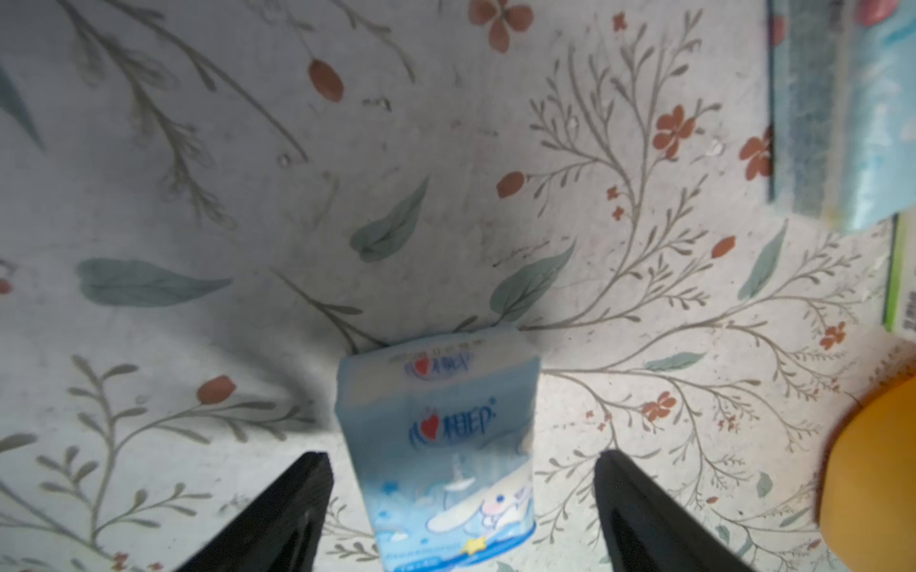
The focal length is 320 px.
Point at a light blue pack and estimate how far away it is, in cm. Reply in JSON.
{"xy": [436, 445], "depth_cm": 7.7}
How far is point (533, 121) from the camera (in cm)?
8.3
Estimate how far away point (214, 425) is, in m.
0.096
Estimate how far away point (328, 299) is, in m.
0.089
